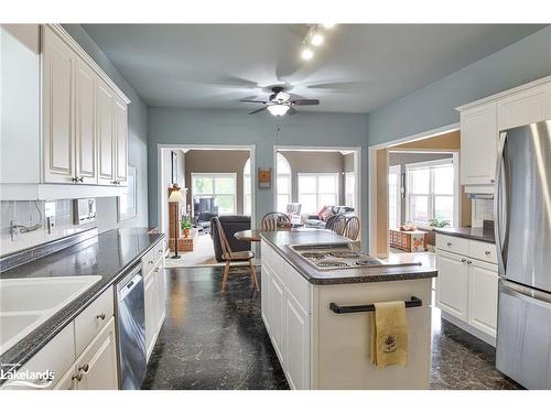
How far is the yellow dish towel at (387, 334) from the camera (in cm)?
155.6
